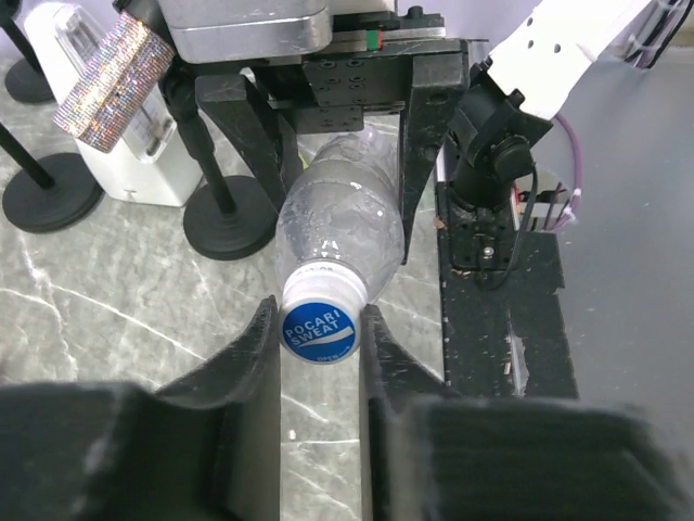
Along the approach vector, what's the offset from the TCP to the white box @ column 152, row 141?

0.299 metres

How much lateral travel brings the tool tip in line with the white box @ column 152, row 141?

0.202 metres left

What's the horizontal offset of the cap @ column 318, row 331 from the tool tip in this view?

0.001 metres left

